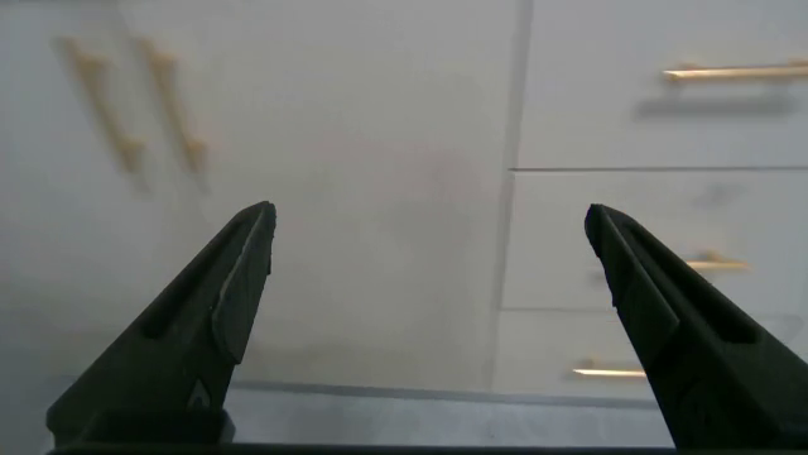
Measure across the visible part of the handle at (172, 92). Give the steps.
Real span ≈ 13.4 cm
Edges: (156, 47), (199, 168)
Span in pixels = √((199 - 156)² + (168 - 47)²) = 128 px
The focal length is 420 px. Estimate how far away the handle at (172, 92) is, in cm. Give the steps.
Depth = focal length · real span / span in pixels = 420 · 13.4 / 128 = 44.0 cm
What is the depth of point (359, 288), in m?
0.590
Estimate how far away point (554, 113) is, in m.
0.406
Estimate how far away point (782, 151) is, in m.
0.414
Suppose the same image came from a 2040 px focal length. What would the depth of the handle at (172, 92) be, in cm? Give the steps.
Depth = focal length · real span / span in pixels = 2040 · 13.4 / 128 = 213.6 cm
